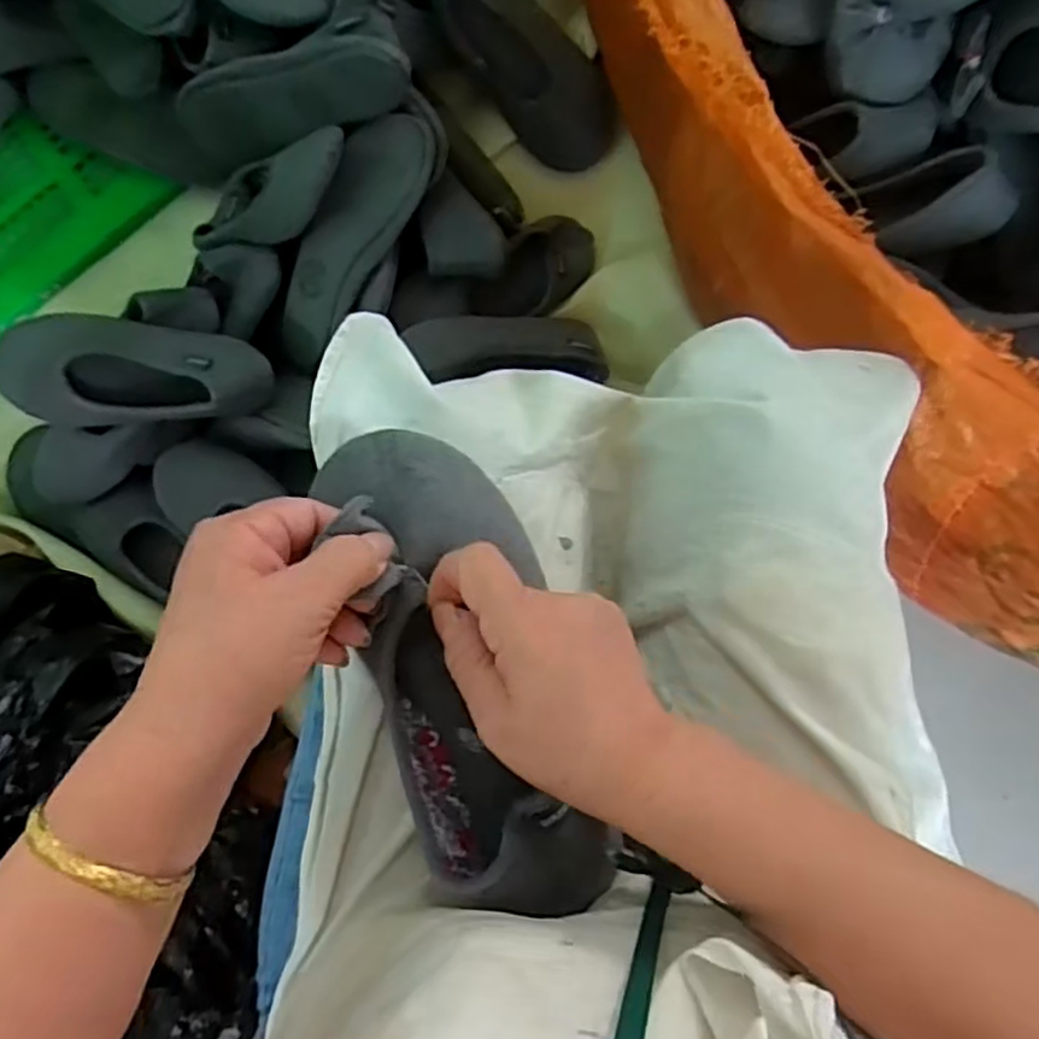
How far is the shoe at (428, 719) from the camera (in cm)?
36.7
